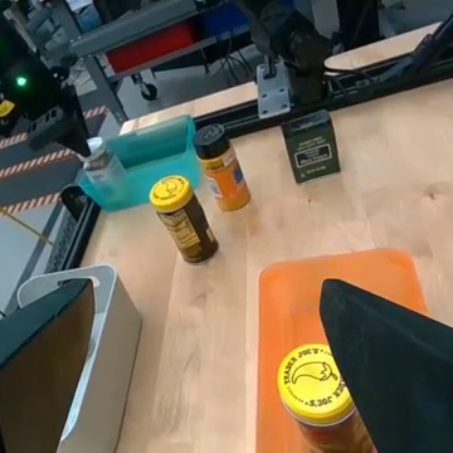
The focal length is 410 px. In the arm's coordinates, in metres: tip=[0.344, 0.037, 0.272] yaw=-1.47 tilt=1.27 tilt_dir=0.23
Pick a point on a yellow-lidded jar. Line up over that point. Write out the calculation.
Yellow-lidded jar: at (173, 199)
Where the gripper would land: below the image
Offset right in the image ≈ -0.075 m
Offset up in the image ≈ 0.297 m
Image right, in the arm's axes = (cos(yaw), sin(yaw)) = (cos(-1.47), sin(-1.47)) = (0.101, -0.995)
Image up, in the arm's axes = (-sin(yaw), cos(yaw)) = (0.995, 0.101)
Move = offset right · image right + offset up · image up = -0.075 · (0.101, -0.995) + 0.297 · (0.995, 0.101) = (0.288, 0.105) m
New position = tip + move = (0.344, 0.037) + (0.288, 0.105) = (0.632, 0.142) m
Distance to move = √(0.288² + 0.105²) = 0.307 m
Lined up before the move (within 0.02 m)? 0.307 ≥ 0.02, so no
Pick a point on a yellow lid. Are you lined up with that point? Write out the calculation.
Yellow lid: at (315, 397)
Where the gripper would land: below the image
Offset right in the image ≈ 0.012 m
Offset up in the image ≈ 0.053 m
Image right, in the arm's axes = (cos(yaw), sin(yaw)) = (cos(-1.47), sin(-1.47)) = (0.101, -0.995)
Image up, in the arm's axes = (-sin(yaw), cos(yaw)) = (0.995, 0.101)
Move = offset right · image right + offset up · image up = 0.012 · (0.101, -0.995) + 0.053 · (0.995, 0.101) = (0.054, -0.007) m
New position = tip + move = (0.344, 0.037) + (0.054, -0.007) = (0.398, 0.030) m
Distance to move = √(0.054² + (-0.007)²) = 0.054 m
Lined up (within 0.02 m)? 0.054 ≥ 0.02, so no
